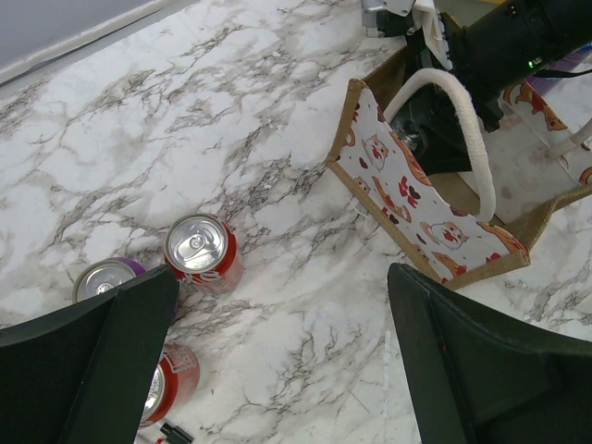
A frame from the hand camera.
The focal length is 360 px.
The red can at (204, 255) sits 30.7cm from the camera.
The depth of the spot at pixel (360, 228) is 44.5cm.
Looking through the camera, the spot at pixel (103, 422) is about 9.4cm away.
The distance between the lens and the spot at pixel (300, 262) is 42.8cm.
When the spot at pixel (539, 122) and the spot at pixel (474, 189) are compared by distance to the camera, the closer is the spot at pixel (539, 122).
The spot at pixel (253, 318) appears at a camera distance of 40.6cm.
